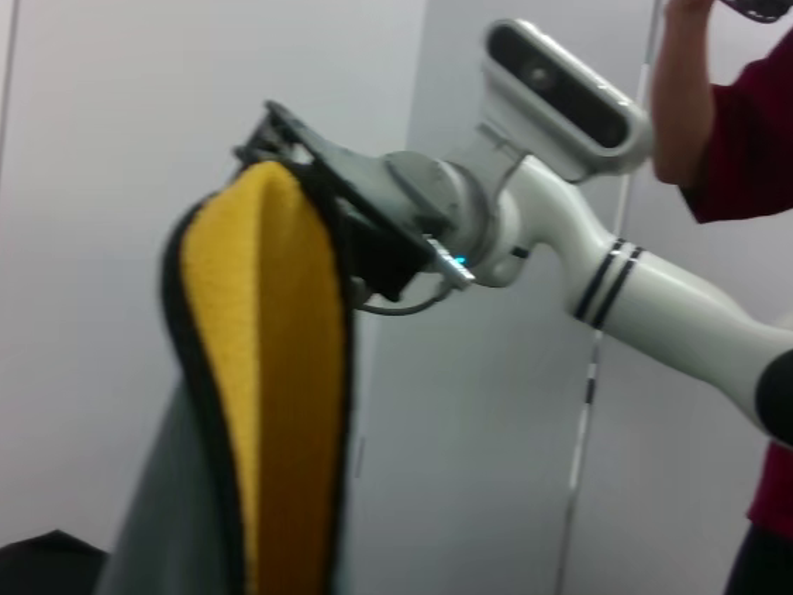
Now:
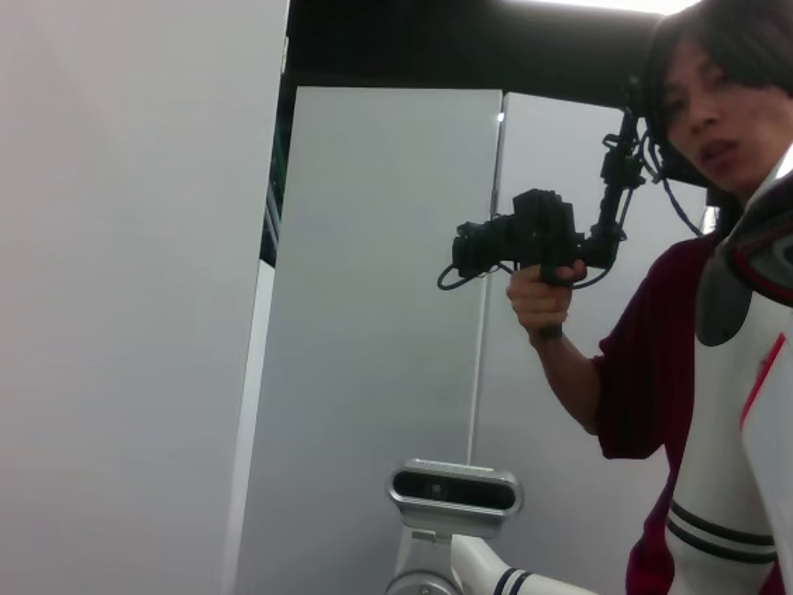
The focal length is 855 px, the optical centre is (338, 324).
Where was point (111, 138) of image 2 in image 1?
out of view
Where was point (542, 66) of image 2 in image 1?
out of view
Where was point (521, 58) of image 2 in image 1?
out of view
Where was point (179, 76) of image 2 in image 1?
out of view
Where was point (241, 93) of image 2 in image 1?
out of view
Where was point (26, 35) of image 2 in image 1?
out of view
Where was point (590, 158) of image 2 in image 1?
out of view
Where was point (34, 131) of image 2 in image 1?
out of view
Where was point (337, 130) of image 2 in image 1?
out of view
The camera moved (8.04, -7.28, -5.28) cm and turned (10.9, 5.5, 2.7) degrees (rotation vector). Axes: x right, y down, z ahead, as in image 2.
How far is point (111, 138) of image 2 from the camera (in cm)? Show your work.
In image 1: out of view, so can't triangulate
Depth ≈ 92.9 cm
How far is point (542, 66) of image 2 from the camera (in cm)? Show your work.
In image 1: out of view, so can't triangulate
Depth ≈ 453.4 cm
